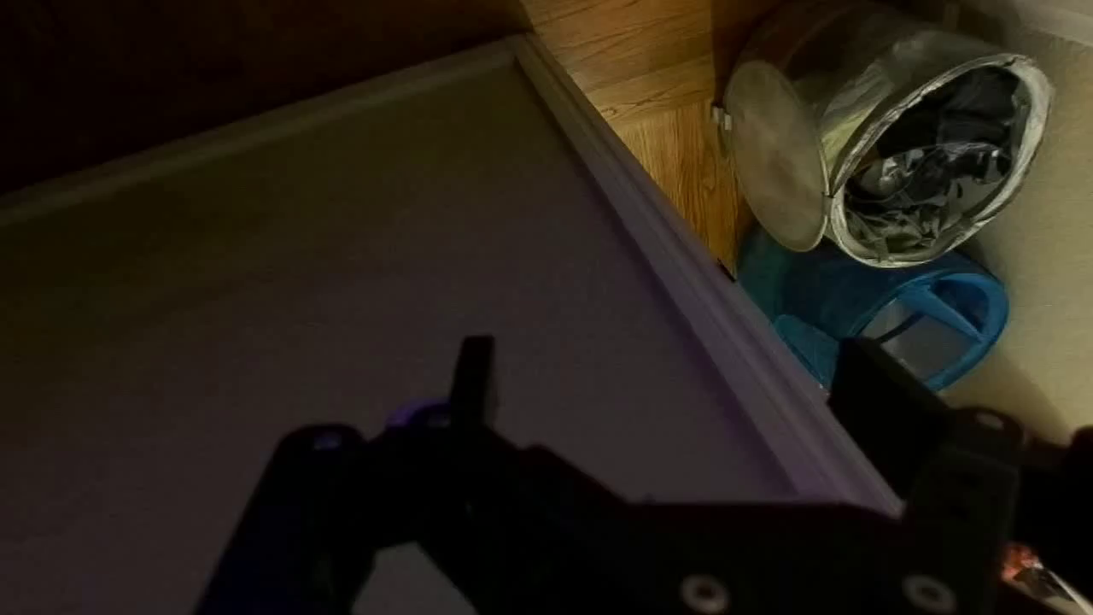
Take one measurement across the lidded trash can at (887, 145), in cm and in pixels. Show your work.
Physical size ≈ 65.7 cm
Edges: (726, 86), (1016, 192)
Size in the image = sqrt((1016 - 726)^2 + (192 - 86)^2) = 309 px
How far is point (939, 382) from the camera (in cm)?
175.5
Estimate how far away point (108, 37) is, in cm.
120.6
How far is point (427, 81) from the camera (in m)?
1.280
